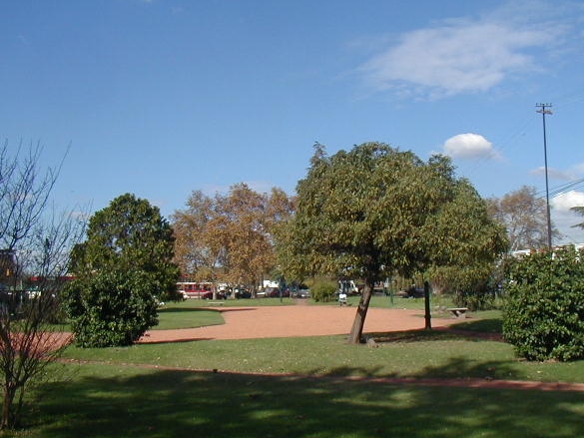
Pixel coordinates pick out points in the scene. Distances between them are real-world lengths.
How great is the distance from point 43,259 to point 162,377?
211 inches

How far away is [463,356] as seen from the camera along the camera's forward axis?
15.3 meters

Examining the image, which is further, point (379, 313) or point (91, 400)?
point (379, 313)

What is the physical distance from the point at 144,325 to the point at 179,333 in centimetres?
730

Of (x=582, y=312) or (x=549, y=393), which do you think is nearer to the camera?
(x=549, y=393)

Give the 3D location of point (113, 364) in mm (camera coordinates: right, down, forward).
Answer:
(-3936, 3210, 14675)

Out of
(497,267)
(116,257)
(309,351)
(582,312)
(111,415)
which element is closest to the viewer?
(111,415)

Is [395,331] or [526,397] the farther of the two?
[395,331]

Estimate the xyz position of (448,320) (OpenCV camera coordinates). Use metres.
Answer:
(7.45, 4.84, 31.76)

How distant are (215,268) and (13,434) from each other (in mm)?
68461

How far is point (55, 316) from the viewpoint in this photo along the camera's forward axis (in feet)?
26.8

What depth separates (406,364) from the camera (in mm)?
14273

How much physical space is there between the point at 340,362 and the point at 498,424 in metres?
7.15

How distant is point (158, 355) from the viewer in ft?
52.9

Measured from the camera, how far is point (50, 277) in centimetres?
778

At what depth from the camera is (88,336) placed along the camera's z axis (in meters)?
17.4

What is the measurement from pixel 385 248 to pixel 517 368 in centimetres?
543

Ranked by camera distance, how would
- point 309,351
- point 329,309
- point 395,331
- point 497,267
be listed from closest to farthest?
point 309,351
point 395,331
point 497,267
point 329,309

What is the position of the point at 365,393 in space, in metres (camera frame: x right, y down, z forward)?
(1.12, 2.65, 10.12)

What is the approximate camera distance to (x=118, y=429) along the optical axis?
7616mm

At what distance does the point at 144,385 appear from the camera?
11604mm

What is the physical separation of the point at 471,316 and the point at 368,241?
55.9 feet

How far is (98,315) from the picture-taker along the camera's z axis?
17.6 metres
